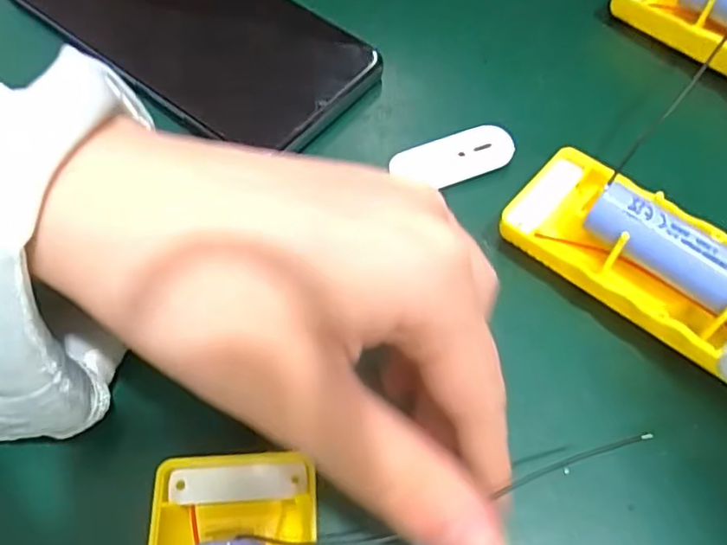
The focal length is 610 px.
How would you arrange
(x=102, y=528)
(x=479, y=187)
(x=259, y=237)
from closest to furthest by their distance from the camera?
(x=259, y=237) < (x=102, y=528) < (x=479, y=187)

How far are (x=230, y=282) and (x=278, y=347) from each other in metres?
0.02

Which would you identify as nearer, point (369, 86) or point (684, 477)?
point (684, 477)

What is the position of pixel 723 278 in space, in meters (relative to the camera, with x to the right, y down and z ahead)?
(0.104, 0.002, 0.176)

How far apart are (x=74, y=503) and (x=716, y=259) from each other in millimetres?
199

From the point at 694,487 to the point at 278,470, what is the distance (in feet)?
0.40

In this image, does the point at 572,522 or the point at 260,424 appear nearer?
the point at 260,424

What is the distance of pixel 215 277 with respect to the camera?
118mm

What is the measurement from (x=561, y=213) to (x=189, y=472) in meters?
0.14

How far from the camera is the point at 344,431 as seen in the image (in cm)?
12.4

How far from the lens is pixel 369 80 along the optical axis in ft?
0.81

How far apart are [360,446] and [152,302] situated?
5.0 centimetres

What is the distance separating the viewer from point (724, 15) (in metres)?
0.25

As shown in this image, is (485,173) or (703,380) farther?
(485,173)

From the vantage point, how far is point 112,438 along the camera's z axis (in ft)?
0.61

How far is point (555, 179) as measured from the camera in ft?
0.71

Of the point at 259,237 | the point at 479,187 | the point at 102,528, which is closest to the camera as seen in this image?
the point at 259,237

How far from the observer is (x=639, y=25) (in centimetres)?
26.8

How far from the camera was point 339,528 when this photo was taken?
0.17m

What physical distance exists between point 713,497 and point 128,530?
169 millimetres

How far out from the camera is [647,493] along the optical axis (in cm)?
18.0

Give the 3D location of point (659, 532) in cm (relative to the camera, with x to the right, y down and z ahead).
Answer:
(8.5, 7.5, 17.5)

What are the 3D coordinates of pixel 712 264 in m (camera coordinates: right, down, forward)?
(0.102, -0.002, 0.178)
